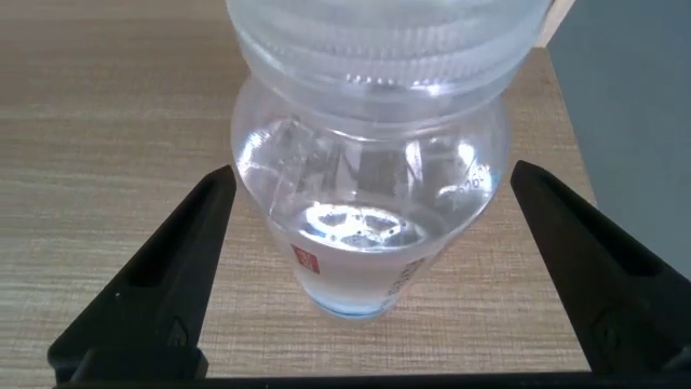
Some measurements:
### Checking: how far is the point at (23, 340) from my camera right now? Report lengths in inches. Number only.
7.5

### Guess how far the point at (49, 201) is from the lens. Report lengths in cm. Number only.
22.7

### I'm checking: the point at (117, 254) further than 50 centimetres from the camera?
No.

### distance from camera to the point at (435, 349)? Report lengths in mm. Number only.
191

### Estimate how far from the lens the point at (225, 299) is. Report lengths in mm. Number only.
200

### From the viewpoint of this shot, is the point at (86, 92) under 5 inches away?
No.

